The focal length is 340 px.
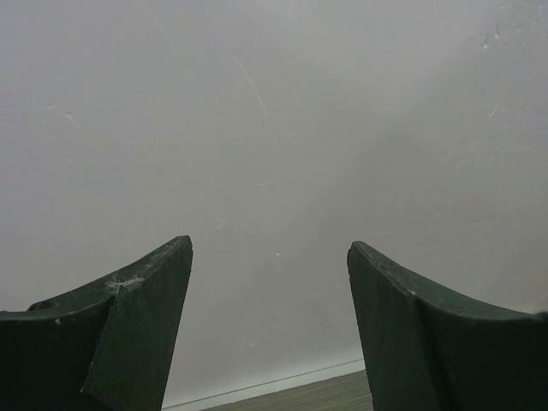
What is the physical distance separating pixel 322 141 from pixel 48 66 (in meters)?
0.28

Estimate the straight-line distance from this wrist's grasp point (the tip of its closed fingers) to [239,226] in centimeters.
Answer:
25.9

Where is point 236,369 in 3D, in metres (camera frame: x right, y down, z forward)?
(-0.057, 0.248, 0.510)

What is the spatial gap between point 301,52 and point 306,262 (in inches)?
10.07

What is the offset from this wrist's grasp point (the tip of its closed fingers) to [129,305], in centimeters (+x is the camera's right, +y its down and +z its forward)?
(-3.5, 0.8, -6.4)

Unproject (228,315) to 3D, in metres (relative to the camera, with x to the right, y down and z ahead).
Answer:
(-0.063, 0.149, 0.462)

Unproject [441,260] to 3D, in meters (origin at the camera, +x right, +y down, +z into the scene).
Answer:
(0.249, 0.080, 0.496)

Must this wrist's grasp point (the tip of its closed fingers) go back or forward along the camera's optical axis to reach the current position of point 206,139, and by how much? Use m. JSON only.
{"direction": "forward", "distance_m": 0.204}

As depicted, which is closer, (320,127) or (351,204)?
(320,127)

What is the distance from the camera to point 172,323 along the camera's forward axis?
0.12 m

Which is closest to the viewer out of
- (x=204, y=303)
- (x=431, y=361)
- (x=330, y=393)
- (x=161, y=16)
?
(x=431, y=361)

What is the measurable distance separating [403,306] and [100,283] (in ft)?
0.27

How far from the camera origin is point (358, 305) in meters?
0.13

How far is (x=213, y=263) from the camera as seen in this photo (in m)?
0.42

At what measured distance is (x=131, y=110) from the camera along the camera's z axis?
327mm

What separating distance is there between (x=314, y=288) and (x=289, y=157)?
0.20 metres

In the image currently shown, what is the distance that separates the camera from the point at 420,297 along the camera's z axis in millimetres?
83

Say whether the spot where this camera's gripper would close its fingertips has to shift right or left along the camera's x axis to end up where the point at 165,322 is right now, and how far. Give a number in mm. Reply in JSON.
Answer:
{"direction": "left", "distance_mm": 35}

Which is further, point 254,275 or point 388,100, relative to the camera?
point 254,275

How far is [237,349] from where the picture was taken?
1.617ft

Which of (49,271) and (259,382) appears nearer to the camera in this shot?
(49,271)

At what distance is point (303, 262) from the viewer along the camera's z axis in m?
0.45

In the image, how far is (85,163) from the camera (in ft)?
1.11

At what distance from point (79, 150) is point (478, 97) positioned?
446 millimetres

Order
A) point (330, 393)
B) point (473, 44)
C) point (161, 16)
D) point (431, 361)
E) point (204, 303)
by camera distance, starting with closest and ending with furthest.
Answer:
1. point (431, 361)
2. point (161, 16)
3. point (473, 44)
4. point (204, 303)
5. point (330, 393)

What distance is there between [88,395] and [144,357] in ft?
0.08

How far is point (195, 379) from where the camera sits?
0.50m
